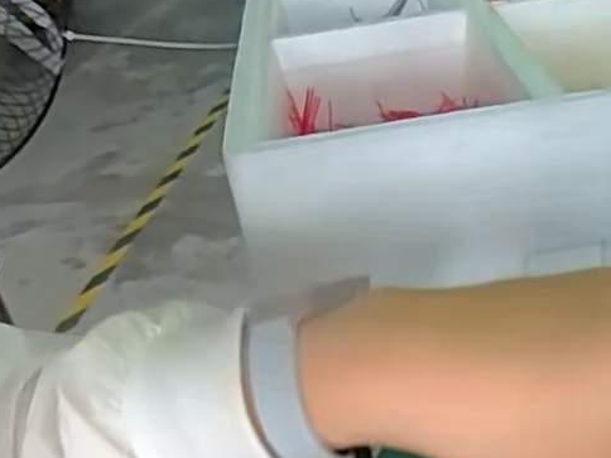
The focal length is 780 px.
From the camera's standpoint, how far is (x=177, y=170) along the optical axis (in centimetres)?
247.7

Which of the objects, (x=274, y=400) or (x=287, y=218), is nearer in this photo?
(x=274, y=400)

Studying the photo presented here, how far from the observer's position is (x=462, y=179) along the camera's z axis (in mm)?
373

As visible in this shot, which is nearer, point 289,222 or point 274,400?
point 274,400

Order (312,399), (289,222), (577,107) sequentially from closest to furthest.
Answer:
(312,399) → (577,107) → (289,222)

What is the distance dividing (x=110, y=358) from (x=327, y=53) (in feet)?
1.05

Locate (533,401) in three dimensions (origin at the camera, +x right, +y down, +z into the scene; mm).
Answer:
(59, 45, 196)

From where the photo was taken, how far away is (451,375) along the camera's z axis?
0.668 ft

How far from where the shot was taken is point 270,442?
0.754ft

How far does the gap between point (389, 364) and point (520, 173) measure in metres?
0.19

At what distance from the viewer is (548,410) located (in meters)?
0.20

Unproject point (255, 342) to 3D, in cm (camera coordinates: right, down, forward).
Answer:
(-1.4, 3.3, 23.4)

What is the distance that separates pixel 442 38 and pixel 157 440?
37.4 centimetres

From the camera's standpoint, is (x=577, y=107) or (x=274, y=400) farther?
(x=577, y=107)

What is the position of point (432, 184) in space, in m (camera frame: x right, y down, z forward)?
(0.062, -0.022, 0.376)

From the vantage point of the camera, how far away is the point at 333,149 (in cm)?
36.5

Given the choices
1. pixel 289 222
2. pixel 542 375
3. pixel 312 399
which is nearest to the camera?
pixel 542 375

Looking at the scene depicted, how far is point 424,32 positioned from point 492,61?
5.3 cm

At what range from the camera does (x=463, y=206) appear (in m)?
0.38

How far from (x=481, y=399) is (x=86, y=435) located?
0.418 ft

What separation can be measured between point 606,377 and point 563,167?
194 millimetres

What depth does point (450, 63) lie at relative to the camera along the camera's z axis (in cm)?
54.4

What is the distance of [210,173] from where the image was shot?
7.969ft
